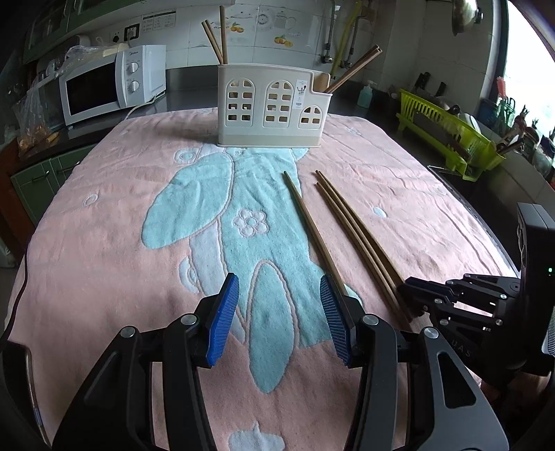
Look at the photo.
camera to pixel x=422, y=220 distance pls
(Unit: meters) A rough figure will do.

approximately 0.27 m

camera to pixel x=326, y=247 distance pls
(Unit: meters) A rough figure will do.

approximately 0.22 m

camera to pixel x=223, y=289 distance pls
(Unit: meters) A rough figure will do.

approximately 0.11 m

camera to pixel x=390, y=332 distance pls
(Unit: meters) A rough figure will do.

approximately 0.07 m

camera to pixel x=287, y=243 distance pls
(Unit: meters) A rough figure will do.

approximately 0.21 m

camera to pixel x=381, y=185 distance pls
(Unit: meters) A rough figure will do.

approximately 0.32 m

